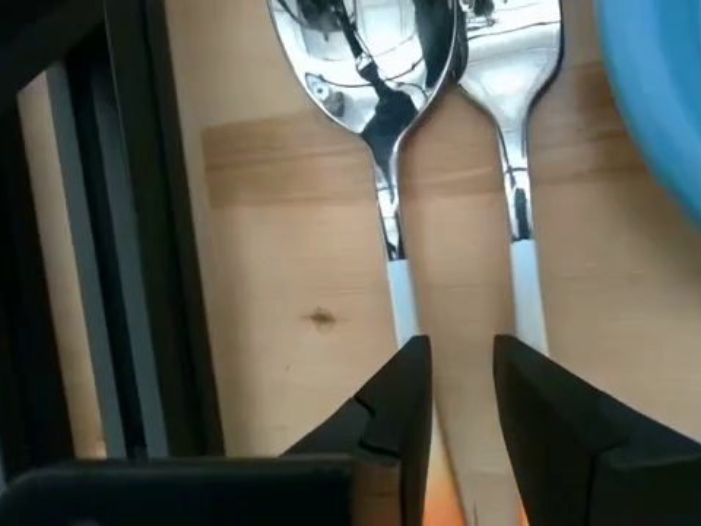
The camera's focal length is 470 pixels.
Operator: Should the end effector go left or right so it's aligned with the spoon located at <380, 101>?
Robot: Confirmed: left.
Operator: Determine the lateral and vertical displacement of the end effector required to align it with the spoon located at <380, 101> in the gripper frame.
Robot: Shift 1.9 centimetres left and 5.4 centimetres up.
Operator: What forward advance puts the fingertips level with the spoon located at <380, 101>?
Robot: Around 3.0 centimetres forward.
